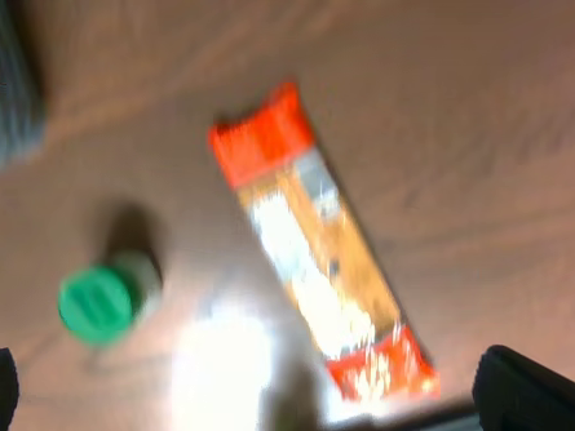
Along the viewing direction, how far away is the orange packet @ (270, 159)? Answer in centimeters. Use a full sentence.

Along the camera's viewing axis, the orange packet @ (270, 159) is 37.5cm out.

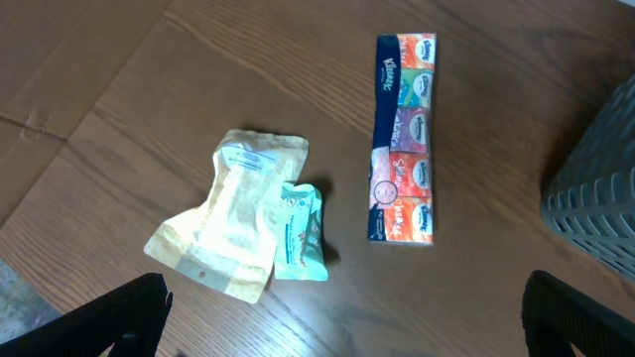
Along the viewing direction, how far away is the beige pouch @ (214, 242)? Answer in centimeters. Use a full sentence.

Along the camera's viewing axis, the beige pouch @ (214, 242) is 42.0cm out.

